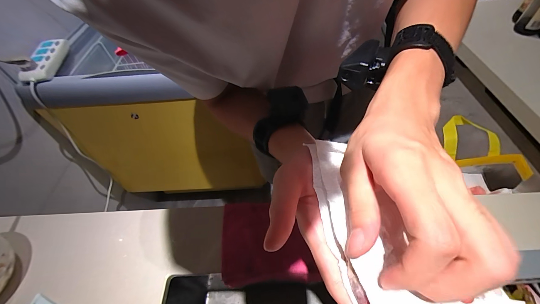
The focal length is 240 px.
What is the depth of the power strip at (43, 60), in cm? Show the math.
Edges: (60, 39), (28, 82)
Physical span ≈ 15.5 cm
Span in pixels = sqrt((60 - 28)^2 + (82 - 39)^2) = 54 px
Distance from the camera = focal length * physical span / span in pixels = 240 * 15.5 / 54 = 68.9 cm
